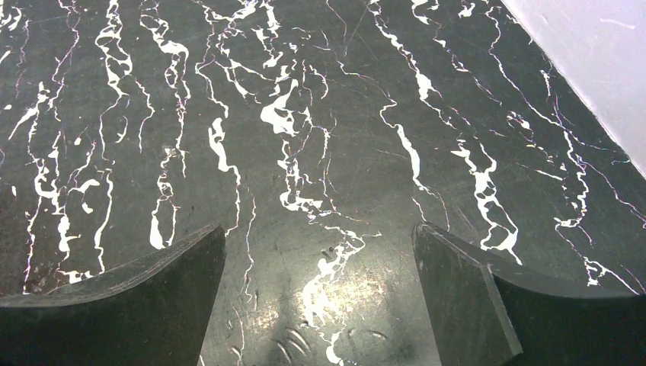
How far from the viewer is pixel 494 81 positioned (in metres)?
0.277

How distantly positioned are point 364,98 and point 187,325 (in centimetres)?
22.3

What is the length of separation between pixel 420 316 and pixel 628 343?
0.167 m

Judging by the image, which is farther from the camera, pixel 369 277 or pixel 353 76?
pixel 353 76

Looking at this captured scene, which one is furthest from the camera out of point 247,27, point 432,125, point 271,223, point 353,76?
point 247,27

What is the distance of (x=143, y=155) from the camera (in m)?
0.270

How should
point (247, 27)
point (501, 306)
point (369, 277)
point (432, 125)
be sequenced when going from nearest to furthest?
point (501, 306), point (369, 277), point (432, 125), point (247, 27)

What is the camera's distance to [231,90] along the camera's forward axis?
292mm

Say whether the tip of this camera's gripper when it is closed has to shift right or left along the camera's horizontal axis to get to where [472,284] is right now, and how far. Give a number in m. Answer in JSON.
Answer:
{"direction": "right", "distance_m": 0.049}

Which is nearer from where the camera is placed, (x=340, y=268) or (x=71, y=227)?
(x=340, y=268)

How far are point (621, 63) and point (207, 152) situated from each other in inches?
12.17

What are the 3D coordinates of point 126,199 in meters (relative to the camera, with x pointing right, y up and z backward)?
(-0.153, -0.010, -0.254)

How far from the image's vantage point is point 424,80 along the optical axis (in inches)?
11.09

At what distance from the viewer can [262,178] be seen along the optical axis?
253mm

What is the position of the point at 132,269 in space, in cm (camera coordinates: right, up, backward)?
(-5.4, -2.3, -9.3)

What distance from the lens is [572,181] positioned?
0.771 feet

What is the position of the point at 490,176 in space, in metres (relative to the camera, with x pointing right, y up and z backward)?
(0.123, 0.007, -0.241)

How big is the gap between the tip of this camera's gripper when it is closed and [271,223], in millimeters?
93

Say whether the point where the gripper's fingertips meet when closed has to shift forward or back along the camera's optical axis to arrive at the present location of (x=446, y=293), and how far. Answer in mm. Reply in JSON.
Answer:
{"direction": "back", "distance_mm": 40}

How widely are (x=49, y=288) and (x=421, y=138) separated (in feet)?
0.956

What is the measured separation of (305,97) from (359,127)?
0.055 metres

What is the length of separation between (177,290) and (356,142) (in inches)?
7.41

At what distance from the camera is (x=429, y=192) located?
0.239 m

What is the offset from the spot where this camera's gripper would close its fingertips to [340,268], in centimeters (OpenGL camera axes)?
(1.9, -3.7, -7.1)

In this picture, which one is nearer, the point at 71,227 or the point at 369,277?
the point at 369,277

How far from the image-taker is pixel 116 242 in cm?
23.9

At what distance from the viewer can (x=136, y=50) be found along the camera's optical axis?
1.059 ft
